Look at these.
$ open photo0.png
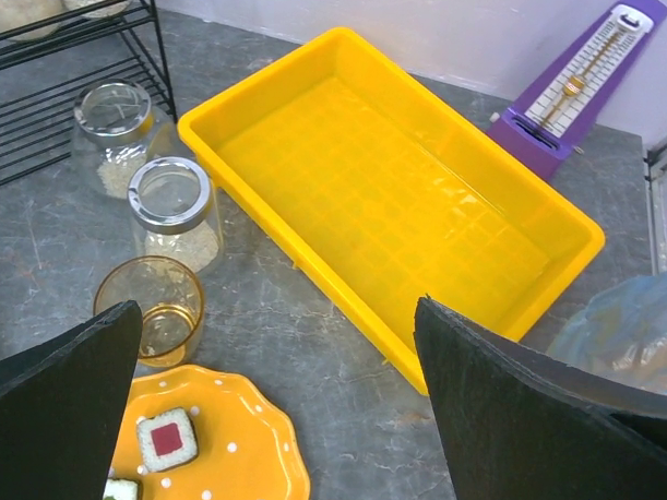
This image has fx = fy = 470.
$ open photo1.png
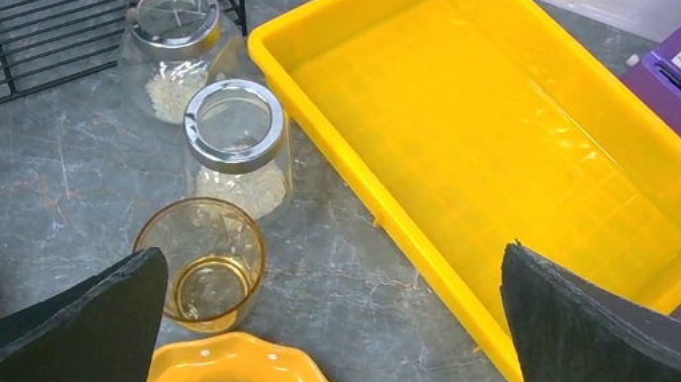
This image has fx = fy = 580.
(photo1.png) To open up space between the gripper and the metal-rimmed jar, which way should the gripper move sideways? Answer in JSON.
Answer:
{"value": "right"}
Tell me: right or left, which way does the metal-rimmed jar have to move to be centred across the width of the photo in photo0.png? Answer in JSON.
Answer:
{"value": "right"}
